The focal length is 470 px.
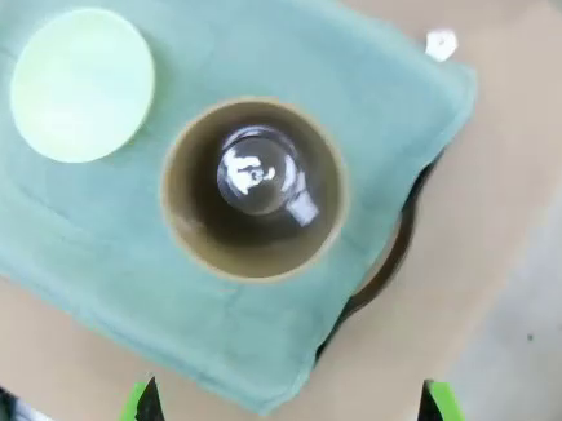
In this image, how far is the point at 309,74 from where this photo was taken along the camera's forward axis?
1.171 feet

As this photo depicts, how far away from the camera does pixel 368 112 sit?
362mm

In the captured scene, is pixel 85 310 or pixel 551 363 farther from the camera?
pixel 551 363

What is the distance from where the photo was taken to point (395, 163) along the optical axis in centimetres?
36.4

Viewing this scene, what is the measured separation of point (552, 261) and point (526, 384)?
444 millimetres

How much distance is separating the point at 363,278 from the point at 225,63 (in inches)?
7.96

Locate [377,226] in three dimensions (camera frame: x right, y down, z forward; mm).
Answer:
(78, 12, 370)

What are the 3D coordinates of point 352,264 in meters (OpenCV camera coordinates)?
(0.057, 0.043, 0.374)

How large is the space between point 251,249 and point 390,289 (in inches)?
6.62

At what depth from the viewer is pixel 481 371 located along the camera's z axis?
4.557 ft

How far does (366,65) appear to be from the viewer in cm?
35.3

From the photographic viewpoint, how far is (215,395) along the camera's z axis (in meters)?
0.40

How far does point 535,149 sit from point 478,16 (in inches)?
5.03

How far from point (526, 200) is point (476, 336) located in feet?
3.77

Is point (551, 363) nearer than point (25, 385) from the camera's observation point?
No

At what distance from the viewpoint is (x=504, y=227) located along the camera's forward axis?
38.5cm

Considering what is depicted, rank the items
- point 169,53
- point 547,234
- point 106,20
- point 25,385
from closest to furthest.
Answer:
point 106,20 < point 169,53 < point 25,385 < point 547,234

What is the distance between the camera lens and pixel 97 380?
1.304ft

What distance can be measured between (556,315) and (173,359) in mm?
1443

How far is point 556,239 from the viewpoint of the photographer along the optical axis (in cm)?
134.6

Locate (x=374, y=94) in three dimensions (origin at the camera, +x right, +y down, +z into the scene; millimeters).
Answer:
(73, -92, 358)

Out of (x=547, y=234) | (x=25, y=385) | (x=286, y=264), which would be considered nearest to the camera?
(x=286, y=264)

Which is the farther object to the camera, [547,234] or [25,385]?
[547,234]
